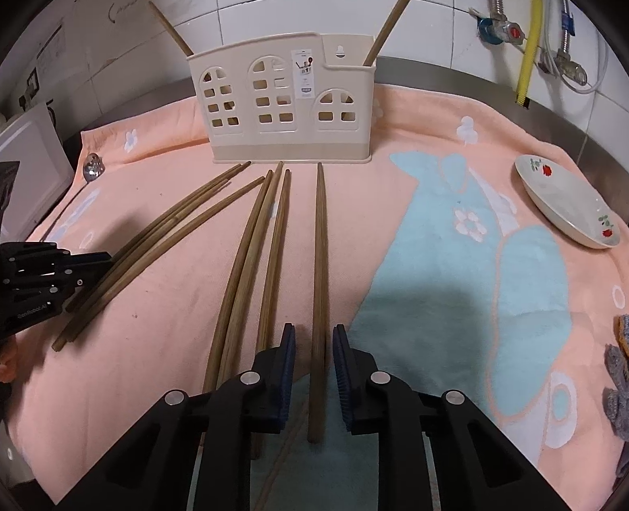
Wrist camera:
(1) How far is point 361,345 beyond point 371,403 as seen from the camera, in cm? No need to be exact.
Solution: 6 cm
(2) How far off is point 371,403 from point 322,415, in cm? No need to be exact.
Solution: 5 cm
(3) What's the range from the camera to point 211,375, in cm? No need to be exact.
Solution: 11 cm
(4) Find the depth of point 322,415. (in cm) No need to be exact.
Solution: 10 cm
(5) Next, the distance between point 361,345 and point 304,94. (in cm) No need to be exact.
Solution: 22 cm
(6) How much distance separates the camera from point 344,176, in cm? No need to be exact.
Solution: 23 cm
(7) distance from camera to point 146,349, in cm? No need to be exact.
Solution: 12 cm
